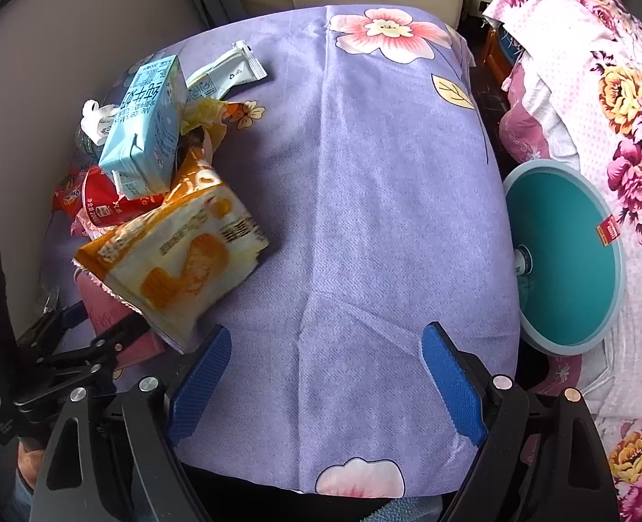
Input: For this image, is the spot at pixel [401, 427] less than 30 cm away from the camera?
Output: Yes
